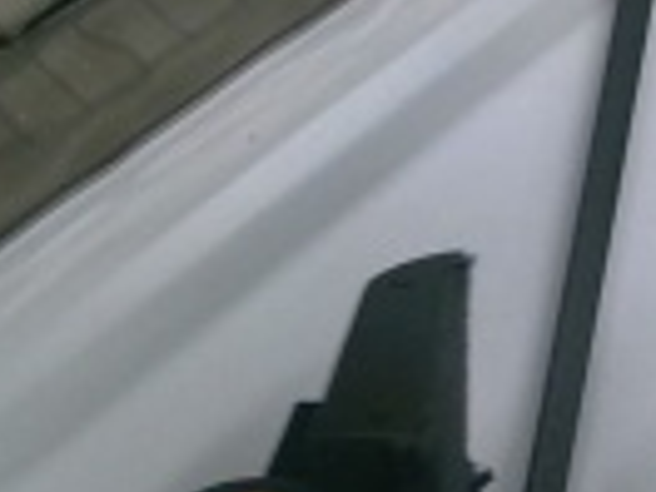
Of the surface at <27, 434> and the surface at <335, 12>, the one nearer the lens is the surface at <27, 434>.
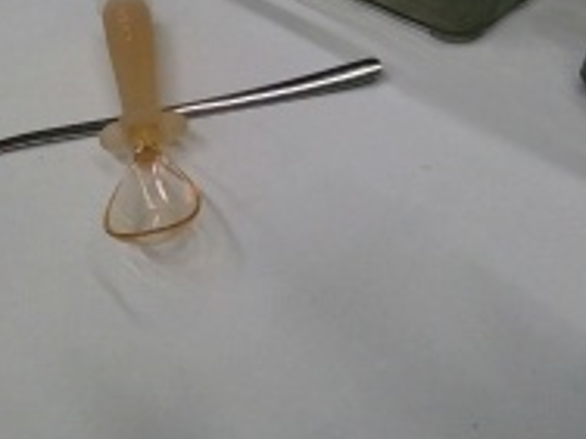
Of the steel spoon at <32, 135> and the surface at <67, 54>, the one nearer the lens is the steel spoon at <32, 135>.
